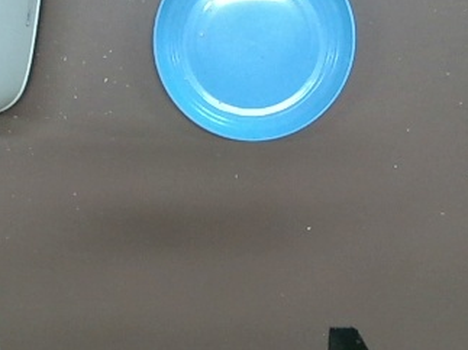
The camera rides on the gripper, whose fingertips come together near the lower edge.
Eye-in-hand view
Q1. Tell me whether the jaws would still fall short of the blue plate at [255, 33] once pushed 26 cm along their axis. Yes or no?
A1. Yes

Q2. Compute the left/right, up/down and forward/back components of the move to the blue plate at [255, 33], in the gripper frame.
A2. It's 6.5 cm right, 12.1 cm up and 41.5 cm forward.

